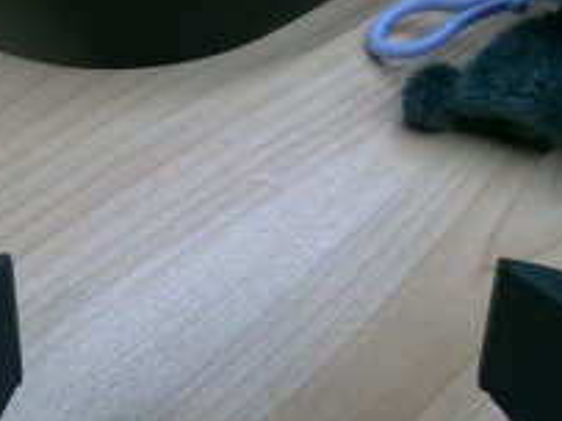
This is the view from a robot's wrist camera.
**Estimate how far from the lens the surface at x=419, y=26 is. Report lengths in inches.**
7.9 inches.

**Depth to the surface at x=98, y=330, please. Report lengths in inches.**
4.9 inches.

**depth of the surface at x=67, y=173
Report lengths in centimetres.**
15.0 centimetres.

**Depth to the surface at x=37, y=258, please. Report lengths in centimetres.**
13.4 centimetres.

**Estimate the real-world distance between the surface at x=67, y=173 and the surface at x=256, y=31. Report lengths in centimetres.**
7.4 centimetres.

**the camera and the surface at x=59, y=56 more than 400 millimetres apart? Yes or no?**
No.

